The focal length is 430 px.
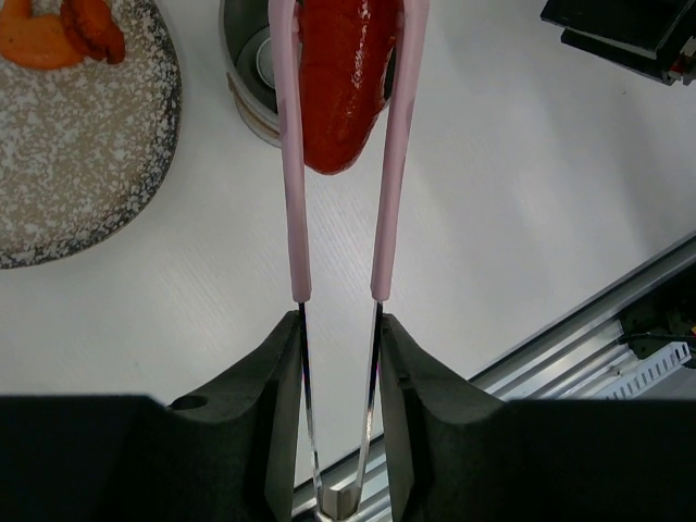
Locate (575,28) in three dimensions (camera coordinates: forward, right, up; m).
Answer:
(0.267, 0.144, 0.151)

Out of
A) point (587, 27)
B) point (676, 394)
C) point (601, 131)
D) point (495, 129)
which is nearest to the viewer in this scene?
point (587, 27)

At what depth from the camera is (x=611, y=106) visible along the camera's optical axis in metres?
0.436

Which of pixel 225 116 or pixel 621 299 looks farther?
pixel 621 299

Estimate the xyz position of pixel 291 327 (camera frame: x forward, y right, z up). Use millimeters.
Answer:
(123, -17, -18)

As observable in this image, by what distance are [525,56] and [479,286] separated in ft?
0.753

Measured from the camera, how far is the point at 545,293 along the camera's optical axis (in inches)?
18.22

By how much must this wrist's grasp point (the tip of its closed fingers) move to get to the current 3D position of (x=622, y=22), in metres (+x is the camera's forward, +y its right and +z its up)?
(0.100, 0.164, 0.163)

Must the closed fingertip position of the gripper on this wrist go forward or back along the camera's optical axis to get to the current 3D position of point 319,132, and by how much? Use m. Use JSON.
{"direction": "back", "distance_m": 0.025}

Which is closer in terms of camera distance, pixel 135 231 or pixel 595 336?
pixel 135 231

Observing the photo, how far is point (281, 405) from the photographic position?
3.22 inches

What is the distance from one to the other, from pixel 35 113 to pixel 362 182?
0.266m

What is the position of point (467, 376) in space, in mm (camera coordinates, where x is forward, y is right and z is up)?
(462, 128, -122)

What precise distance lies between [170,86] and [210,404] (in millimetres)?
327

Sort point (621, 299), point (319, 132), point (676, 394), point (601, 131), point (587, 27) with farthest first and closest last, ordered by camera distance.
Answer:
point (676, 394)
point (621, 299)
point (601, 131)
point (587, 27)
point (319, 132)

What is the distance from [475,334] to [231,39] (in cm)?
35.9

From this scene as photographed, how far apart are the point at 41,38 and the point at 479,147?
1.193 ft

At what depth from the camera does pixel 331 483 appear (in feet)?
1.470

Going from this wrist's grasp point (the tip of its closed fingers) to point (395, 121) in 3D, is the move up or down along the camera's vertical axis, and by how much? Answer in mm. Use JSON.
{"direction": "up", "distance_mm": 60}

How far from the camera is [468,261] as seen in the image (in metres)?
0.434

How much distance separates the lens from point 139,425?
3.3cm

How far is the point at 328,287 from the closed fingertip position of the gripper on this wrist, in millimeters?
258

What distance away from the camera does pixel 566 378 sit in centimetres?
49.1

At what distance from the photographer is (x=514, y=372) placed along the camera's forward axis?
47.1cm

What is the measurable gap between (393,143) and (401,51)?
0.080ft

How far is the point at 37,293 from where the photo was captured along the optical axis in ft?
1.153
